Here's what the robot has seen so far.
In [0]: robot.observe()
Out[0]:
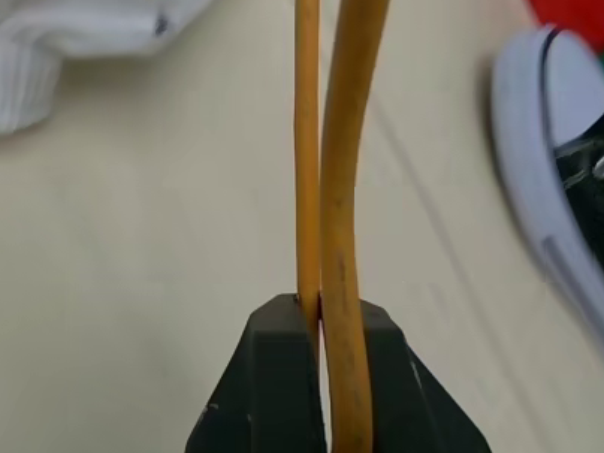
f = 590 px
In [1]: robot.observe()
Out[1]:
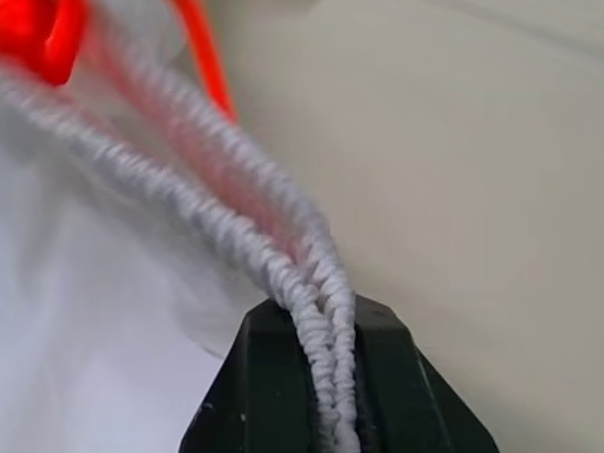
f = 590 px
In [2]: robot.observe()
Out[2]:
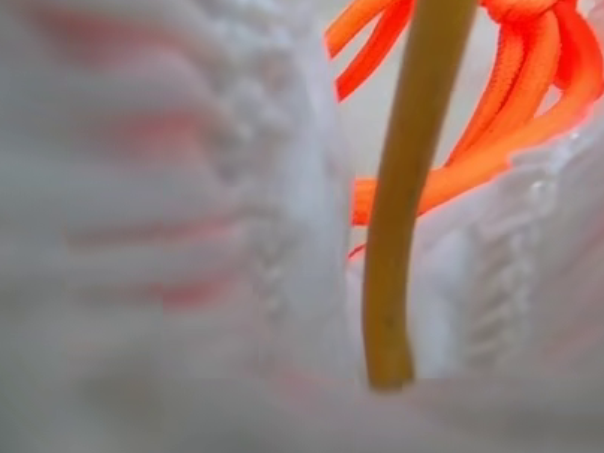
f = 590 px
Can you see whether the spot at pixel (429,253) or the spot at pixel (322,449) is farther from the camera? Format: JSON {"answer": "spot at pixel (429,253)"}
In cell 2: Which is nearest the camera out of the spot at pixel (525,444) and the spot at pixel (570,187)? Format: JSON {"answer": "spot at pixel (525,444)"}
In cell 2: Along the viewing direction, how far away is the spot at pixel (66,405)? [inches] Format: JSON {"answer_in": 2.4}
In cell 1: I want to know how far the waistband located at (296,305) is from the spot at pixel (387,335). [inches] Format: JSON {"answer_in": 0.5}
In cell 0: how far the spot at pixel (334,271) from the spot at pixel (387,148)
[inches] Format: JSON {"answer_in": 8.4}
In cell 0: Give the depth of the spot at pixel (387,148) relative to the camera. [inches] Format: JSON {"answer_in": 10.9}
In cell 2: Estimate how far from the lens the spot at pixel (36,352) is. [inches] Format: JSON {"answer_in": 2.6}
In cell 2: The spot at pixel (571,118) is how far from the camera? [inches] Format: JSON {"answer_in": 4.6}
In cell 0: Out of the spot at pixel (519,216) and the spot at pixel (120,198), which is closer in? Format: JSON {"answer": "spot at pixel (120,198)"}
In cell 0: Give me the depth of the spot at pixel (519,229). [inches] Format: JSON {"answer_in": 13.3}
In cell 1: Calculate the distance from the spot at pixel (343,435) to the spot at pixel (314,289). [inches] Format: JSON {"answer_in": 0.8}
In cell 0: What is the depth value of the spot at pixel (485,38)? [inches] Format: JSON {"answer_in": 14.3}
